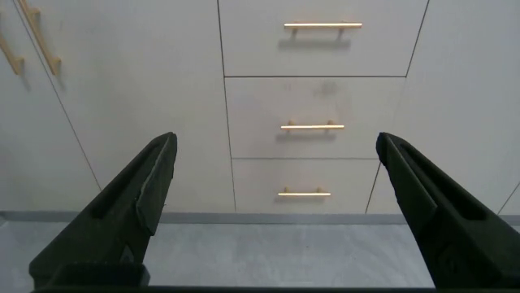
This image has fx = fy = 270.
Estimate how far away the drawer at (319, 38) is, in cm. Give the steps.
True size ≈ 37.3 cm
Endpoints: (222, 38), (416, 38)
Size in pixels = 416 − 222 = 194 px
Distance = focal length × true size ÷ size in pixels = 270 × 37.3 ÷ 194 = 51.9 cm
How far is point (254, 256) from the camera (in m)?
0.780
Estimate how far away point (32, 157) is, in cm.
69.7
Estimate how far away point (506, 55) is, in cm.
52.2
